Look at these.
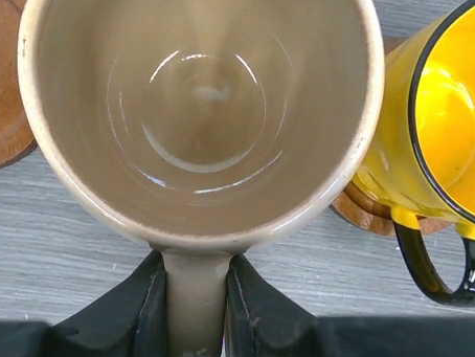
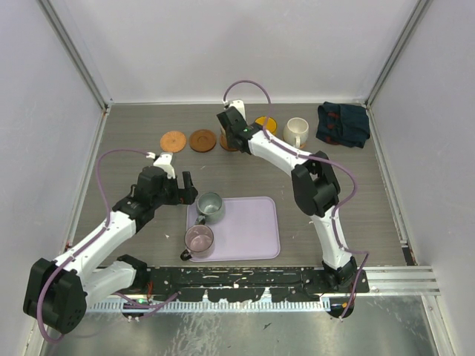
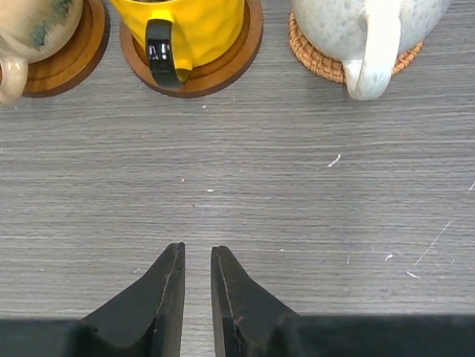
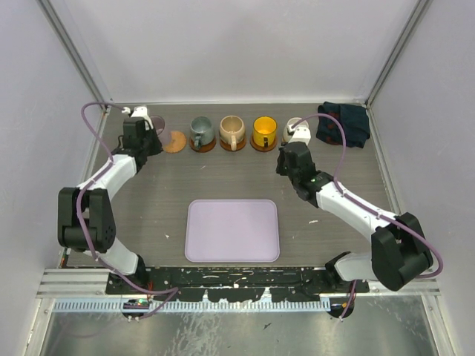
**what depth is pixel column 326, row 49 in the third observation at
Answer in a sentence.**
The depth is 273mm.

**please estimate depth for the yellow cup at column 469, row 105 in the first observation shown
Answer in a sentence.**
The camera is 232mm from the yellow cup at column 469, row 105 in the first observation shown.

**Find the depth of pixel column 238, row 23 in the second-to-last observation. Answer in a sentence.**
It's about 289mm away.

